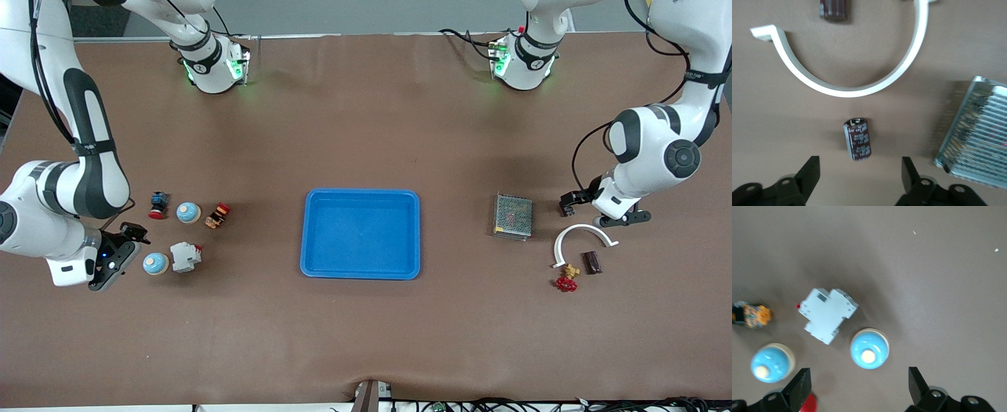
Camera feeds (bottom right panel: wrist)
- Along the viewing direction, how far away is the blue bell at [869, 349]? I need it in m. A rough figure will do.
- Maybe 0.25 metres.
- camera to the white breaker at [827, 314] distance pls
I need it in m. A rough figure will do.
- Its depth is about 0.24 metres.
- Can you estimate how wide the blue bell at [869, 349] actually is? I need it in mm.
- Around 60 millimetres, I'd say.
